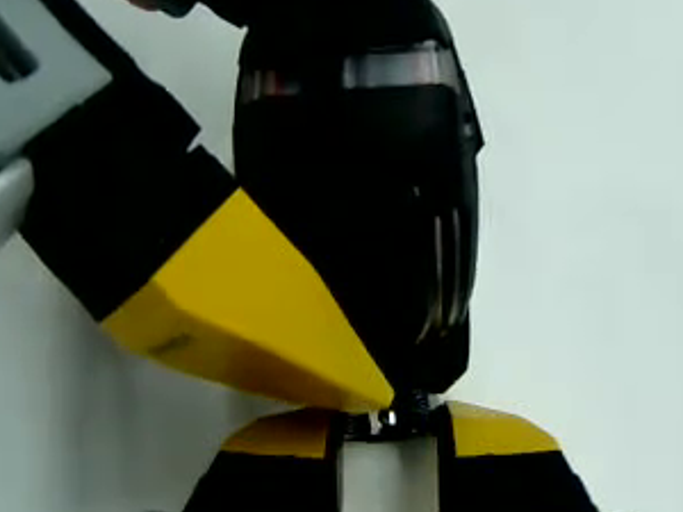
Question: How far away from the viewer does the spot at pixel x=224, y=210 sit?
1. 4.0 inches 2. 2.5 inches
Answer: 2

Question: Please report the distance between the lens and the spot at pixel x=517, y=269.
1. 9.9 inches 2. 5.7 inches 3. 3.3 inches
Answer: 2

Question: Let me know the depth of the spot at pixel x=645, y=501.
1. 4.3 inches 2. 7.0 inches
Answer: 1

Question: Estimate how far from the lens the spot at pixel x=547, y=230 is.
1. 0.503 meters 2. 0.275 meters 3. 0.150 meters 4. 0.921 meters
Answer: 3

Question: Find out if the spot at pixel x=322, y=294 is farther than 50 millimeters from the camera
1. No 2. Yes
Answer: 2

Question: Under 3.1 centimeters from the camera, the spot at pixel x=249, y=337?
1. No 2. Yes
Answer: 1

